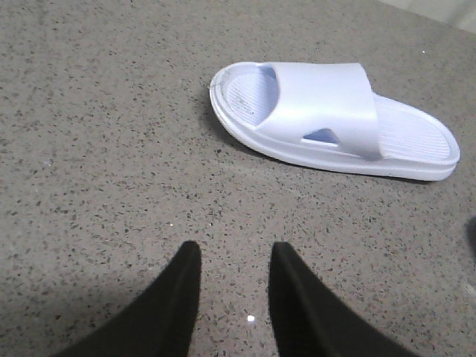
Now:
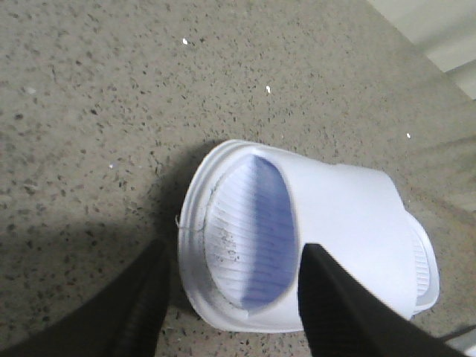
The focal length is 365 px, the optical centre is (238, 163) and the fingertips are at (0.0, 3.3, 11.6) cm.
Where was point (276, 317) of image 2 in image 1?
[273, 128]
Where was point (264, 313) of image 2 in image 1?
[263, 123]
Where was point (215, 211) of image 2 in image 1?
[233, 88]
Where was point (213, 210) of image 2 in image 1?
[231, 86]
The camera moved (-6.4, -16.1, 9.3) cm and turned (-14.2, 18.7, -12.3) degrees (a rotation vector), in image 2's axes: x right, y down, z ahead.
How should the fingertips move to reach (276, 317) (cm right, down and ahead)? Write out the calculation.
Same point in image 1: (273, 128)
Lens distortion: small
Without the rotation = (273, 128) rotated by (14.2, -18.7, 12.3) degrees = (169, 26)
Disparity in y = 26 − 317 = -291 px
Pixels from centre = 26 − 163 = -137 px
Depth = (focal length × move down − pixels from centre × move ahead) ÷ disparity = (365 × (-16.1) − (-137) × 9.3) ÷ (-291) = (-5876.5 − (-1274.1)) ÷ (-291) = -4602.4 ÷ (-291) = 15.8 cm
Right of the camera = (x − centre x) × depth ÷ focal length = (276 − 238) × 15.8 ÷ 365 = 1.6 cm
Down from the camera = (y − centre y) × depth ÷ focal length = (317 − 163) × 15.8 ÷ 365 = 6.7 cm
From the fingertips = (right, down, depth) − fingertips = (1.6, 6.7, 15.8) − (0.0, 3.3, 11.6) = (1.6, 3.4, 4.2) cm
Between the fingers? no
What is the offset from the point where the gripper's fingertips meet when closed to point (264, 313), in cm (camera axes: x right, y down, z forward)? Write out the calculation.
Same point in image 1: (263, 123)
Lens distortion: small
Without the rotation = (263, 123) rotated by (14.2, -18.7, 12.3) degrees = (159, 18)
Disparity in y = 18 − 313 = -295 px
Pixels from centre = 18 − 163 = -145 px
Depth = (focal length × move down − pixels from centre × move ahead) ÷ disparity = (365 × (-16.1) − (-145) × 9.3) ÷ (-295) = (-5876.5 − (-1348.5)) ÷ (-295) = -4528 ÷ (-295) = 15.3 cm
Right of the camera = (x − centre x) × depth ÷ focal length = (264 − 238) × 15.3 ÷ 365 = 1.1 cm
Down from the camera = (y − centre y) × depth ÷ focal length = (313 − 163) × 15.3 ÷ 365 = 6.3 cm
From the fingertips = (right, down, depth) − fingertips = (1.1, 6.3, 15.3) − (0.0, 3.3, 11.6) = (1.1, 3.0, 3.7) cm
Between the fingers? no
